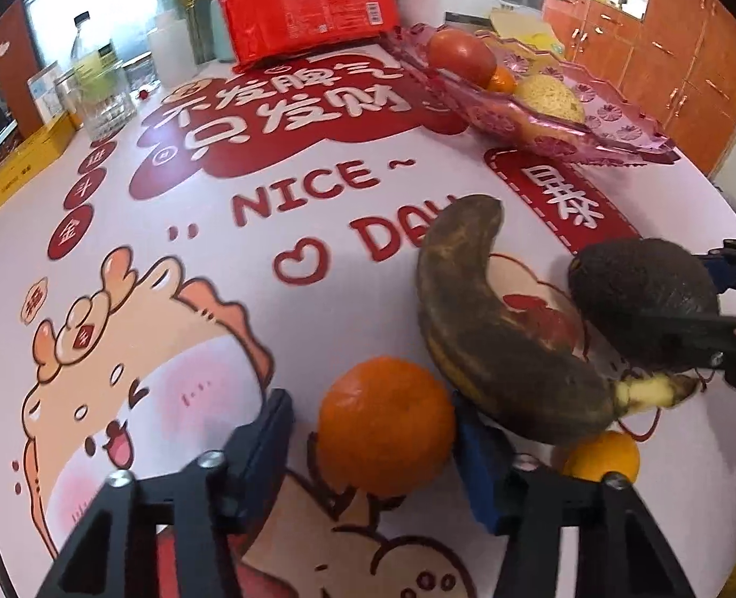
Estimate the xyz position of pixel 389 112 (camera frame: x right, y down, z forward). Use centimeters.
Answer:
(2.0, -16.6, 25.8)

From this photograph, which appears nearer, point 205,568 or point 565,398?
point 205,568

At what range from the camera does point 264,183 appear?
0.652ft

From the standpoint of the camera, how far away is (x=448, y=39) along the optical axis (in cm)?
20.0

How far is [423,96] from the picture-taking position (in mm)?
284

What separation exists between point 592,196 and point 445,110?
15.3 cm

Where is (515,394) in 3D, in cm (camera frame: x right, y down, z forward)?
(4.4, 2.8, 8.8)

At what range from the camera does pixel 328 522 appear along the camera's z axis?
0.326 feet

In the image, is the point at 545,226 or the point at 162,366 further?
the point at 545,226

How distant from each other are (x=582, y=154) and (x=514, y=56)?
23.3cm

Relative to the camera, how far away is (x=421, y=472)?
0.288 ft

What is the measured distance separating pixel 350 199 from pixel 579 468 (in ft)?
0.591

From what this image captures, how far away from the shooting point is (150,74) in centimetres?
33.1

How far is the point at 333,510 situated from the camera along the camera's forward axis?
0.102m

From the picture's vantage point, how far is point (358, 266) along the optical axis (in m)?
0.162

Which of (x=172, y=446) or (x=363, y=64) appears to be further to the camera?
(x=363, y=64)
